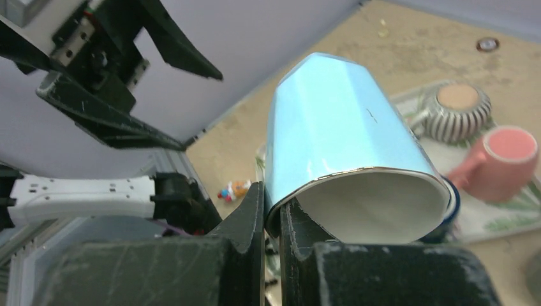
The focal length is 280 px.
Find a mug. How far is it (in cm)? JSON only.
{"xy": [494, 171], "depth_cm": 36.5}
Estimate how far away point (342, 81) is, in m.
0.14
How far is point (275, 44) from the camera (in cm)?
79.2
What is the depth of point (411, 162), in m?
0.11
